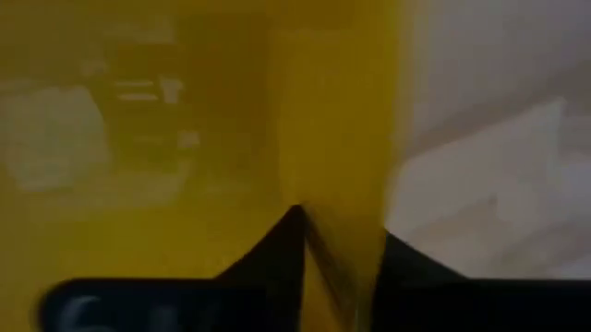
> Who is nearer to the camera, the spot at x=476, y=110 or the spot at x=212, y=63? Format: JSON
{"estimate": "spot at x=212, y=63"}
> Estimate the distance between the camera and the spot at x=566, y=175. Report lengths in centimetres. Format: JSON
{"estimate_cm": 20.9}
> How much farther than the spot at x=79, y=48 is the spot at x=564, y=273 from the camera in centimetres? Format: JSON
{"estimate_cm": 16.8}
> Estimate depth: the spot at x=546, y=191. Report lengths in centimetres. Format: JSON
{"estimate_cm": 21.1}
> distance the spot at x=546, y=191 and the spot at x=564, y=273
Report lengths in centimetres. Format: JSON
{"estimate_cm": 12.4}
